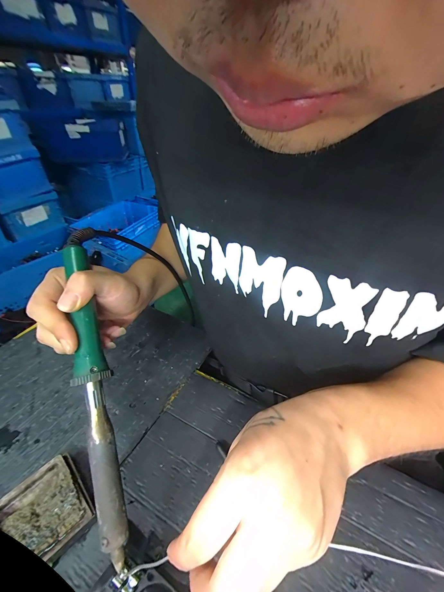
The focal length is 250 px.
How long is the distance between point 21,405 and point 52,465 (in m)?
0.106

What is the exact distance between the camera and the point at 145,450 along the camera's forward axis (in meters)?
0.274

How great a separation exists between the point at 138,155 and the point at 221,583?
7.629 feet

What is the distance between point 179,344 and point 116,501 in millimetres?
221

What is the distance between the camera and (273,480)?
138mm

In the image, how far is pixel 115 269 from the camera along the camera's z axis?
0.827m

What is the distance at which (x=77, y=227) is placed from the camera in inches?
71.52

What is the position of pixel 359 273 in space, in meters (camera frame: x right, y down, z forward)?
(0.091, -0.015, 0.162)

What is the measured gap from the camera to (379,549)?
216mm

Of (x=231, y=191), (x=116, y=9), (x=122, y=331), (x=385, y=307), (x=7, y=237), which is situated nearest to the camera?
(x=385, y=307)

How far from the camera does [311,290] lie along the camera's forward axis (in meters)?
0.188

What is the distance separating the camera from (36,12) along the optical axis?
4.185ft

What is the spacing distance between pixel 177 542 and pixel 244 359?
175 mm

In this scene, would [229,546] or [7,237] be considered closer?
[229,546]

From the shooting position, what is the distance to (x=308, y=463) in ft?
0.499

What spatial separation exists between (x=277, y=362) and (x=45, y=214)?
6.399 feet

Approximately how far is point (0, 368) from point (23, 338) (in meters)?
0.050

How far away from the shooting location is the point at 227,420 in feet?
0.982

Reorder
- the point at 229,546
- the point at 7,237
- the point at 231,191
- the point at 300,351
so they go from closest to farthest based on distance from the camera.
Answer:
the point at 229,546
the point at 231,191
the point at 300,351
the point at 7,237

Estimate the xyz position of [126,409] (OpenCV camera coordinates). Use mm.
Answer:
(-120, 142, 308)

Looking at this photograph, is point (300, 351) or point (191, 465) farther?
point (191, 465)

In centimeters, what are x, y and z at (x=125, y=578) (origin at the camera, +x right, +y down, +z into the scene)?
(-7.1, 20.7, 18.1)

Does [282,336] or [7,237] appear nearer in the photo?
[282,336]
